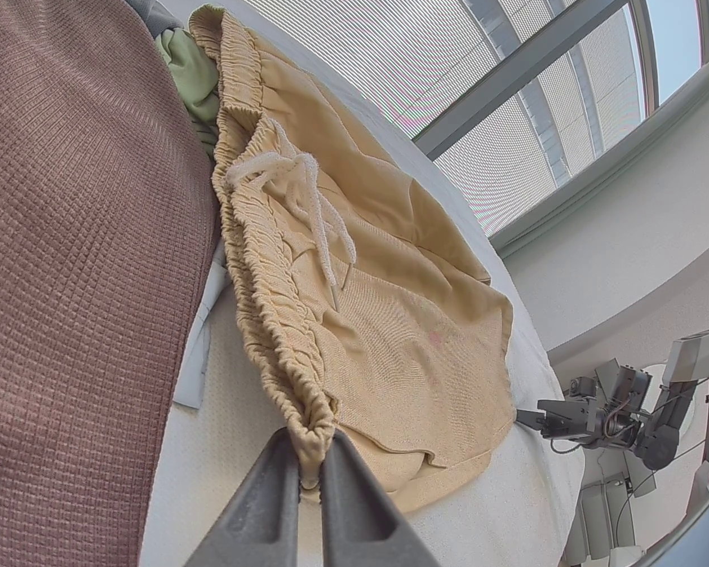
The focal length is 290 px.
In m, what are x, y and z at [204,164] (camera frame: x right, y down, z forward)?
(-0.080, -0.066, 0.139)

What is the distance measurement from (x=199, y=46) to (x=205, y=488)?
269 millimetres

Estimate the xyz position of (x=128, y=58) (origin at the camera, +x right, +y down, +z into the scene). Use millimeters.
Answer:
(-116, -123, 102)

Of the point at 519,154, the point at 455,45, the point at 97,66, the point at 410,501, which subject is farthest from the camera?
the point at 519,154

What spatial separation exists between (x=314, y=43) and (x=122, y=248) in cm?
125.0

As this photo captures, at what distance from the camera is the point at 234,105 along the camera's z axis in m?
0.149

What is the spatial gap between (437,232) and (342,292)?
0.565 feet

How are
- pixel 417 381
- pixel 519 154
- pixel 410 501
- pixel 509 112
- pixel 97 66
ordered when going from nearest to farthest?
1. pixel 97 66
2. pixel 410 501
3. pixel 417 381
4. pixel 509 112
5. pixel 519 154

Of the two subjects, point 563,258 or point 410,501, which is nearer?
point 410,501

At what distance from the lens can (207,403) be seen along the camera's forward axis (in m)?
0.098

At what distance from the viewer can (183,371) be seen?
0.307 feet

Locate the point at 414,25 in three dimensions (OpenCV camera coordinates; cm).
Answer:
(28.6, -103.3, 94.5)

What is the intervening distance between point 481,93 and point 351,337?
1.576 meters

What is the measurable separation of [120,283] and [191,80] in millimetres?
155

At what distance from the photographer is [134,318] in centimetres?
7.2

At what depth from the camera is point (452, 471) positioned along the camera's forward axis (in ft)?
0.614

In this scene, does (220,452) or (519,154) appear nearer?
(220,452)

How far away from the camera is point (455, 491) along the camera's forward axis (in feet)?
0.627

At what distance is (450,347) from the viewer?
28.5cm

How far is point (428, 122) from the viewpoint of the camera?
4.496 ft

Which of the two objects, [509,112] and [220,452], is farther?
[509,112]

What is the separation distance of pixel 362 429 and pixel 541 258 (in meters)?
2.206

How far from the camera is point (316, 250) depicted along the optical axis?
16.0 centimetres
